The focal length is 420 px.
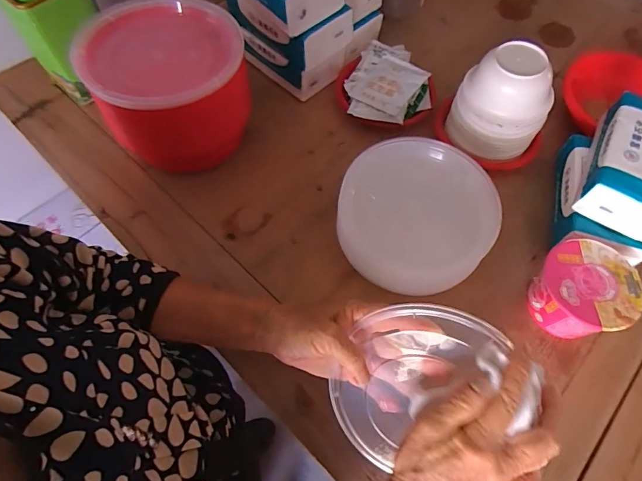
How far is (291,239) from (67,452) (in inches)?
12.41

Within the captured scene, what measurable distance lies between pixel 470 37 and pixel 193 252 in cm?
58.0

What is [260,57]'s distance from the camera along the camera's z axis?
0.627 meters

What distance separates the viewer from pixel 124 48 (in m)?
0.480

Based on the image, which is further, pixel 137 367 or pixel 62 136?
pixel 62 136

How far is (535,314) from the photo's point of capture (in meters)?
0.449

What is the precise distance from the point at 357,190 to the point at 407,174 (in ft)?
0.197

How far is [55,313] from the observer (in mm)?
325

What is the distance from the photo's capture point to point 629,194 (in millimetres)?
409

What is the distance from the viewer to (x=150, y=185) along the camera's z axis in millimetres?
547

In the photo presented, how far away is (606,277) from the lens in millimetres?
413

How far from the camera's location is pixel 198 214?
52.6 centimetres

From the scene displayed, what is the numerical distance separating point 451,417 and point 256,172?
15.09 inches

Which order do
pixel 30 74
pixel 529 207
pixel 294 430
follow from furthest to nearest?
pixel 30 74 > pixel 529 207 > pixel 294 430

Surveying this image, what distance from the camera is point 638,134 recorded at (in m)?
0.443

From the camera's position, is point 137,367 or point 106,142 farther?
point 106,142

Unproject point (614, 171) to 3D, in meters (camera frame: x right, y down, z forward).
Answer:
(0.308, -0.072, 0.422)

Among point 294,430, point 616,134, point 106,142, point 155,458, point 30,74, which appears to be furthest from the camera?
point 30,74

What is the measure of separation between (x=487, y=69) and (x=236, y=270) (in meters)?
0.375

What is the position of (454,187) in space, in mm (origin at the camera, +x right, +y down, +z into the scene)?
(148, -59, 457)

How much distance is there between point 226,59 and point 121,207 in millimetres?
224

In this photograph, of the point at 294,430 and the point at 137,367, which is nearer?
the point at 137,367

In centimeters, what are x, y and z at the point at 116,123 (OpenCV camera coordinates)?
(-21.9, -12.6, 45.9)
